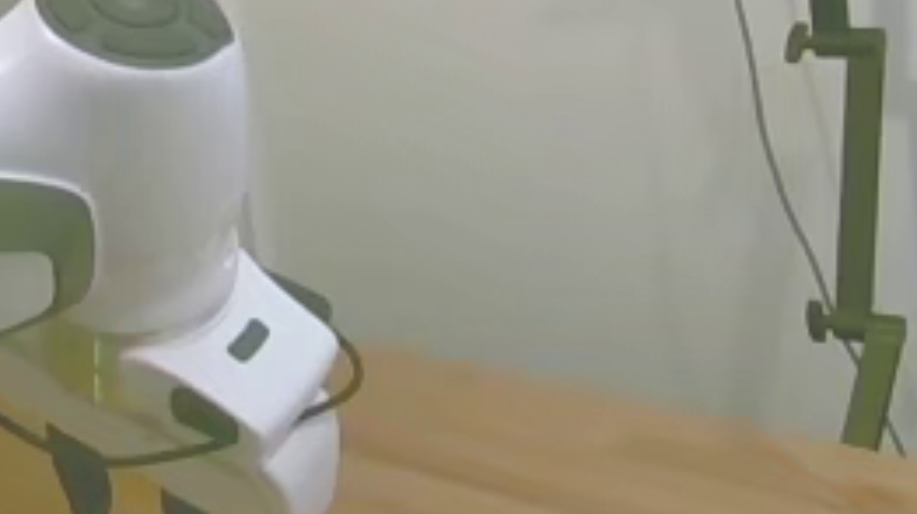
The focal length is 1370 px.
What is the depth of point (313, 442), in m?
0.576
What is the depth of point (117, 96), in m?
0.462
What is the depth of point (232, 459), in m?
0.592
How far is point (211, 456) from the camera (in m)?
0.595
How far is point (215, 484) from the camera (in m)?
0.605
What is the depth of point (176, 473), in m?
0.617
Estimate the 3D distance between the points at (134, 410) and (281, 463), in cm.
8.2
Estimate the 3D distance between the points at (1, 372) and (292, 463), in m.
0.161
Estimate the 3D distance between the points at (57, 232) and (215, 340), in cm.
10.8
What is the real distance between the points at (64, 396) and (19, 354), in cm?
2.8
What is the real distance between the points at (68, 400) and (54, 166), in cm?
19.3
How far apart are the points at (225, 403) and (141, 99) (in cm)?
14.3
